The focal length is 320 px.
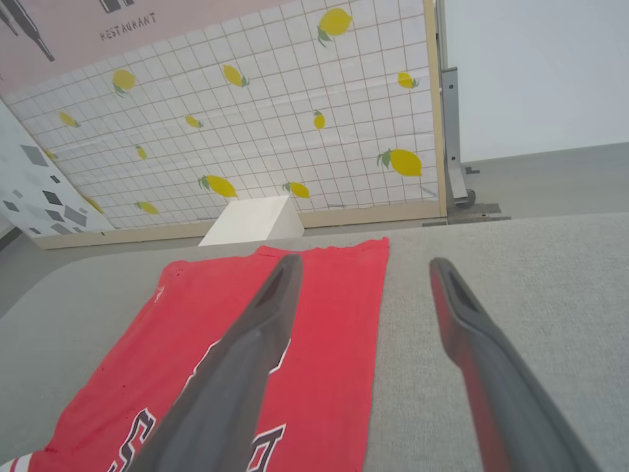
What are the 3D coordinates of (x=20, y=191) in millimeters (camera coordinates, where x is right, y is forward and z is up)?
(-1120, 1337, 170)

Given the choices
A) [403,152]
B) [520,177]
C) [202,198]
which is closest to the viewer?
[403,152]

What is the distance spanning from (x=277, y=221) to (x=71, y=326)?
550 millimetres

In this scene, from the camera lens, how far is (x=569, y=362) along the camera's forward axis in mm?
239

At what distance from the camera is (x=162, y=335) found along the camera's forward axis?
1.315 feet

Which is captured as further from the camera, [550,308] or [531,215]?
[531,215]

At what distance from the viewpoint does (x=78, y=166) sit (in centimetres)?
116.7

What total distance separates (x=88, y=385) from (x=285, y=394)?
0.24 metres

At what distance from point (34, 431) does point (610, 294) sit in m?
0.60

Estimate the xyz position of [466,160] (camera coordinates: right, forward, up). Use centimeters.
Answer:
(48.8, 98.5, 24.4)

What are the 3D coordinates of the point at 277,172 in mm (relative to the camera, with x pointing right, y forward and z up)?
(-105, 985, 189)

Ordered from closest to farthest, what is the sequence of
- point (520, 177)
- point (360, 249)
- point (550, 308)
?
point (550, 308), point (360, 249), point (520, 177)

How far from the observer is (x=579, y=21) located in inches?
26.64

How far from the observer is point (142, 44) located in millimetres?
823

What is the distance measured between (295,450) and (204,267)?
30.1 centimetres

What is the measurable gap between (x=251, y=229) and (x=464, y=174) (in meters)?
0.72

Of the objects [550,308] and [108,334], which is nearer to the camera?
[550,308]

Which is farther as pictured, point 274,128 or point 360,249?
point 274,128

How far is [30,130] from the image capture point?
110.4 centimetres

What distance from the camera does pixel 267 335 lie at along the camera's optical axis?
87 mm

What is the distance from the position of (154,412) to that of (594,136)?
3.870 feet

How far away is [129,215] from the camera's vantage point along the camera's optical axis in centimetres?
128.7

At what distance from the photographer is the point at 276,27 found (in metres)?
0.72
